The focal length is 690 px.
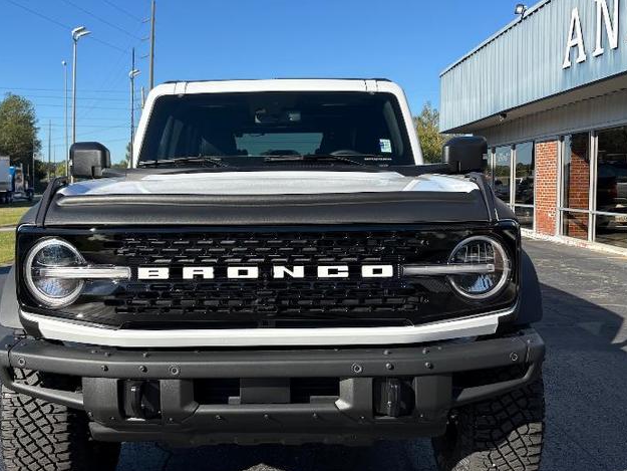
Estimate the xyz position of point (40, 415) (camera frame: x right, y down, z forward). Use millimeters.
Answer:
(-1043, 686, 2614)

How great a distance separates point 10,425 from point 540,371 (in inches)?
79.0

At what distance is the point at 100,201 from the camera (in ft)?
8.15

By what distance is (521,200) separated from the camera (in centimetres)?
1989

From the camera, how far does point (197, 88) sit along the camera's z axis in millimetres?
4446

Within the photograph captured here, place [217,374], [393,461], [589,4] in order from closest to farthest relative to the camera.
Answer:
1. [217,374]
2. [393,461]
3. [589,4]

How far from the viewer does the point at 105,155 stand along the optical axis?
379cm

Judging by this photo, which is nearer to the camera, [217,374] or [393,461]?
[217,374]

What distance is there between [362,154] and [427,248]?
5.60 ft

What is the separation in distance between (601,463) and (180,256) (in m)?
2.41

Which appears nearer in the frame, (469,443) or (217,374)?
(217,374)

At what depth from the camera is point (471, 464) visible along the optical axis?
287cm

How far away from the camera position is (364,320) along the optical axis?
7.90 feet

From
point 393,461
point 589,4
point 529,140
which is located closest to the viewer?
point 393,461

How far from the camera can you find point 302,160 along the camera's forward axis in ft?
12.5

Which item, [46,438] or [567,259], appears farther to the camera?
[567,259]

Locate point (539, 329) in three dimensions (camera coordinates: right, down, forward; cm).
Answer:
(207, 87, 648)

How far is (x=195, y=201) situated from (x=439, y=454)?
1703 mm

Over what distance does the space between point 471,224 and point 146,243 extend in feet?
3.74

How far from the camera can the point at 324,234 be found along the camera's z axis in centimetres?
241

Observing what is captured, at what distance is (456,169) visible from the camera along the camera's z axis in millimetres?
3552

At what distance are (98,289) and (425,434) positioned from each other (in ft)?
4.16

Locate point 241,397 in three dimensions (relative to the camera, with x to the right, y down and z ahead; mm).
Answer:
(-244, 543, 2332)
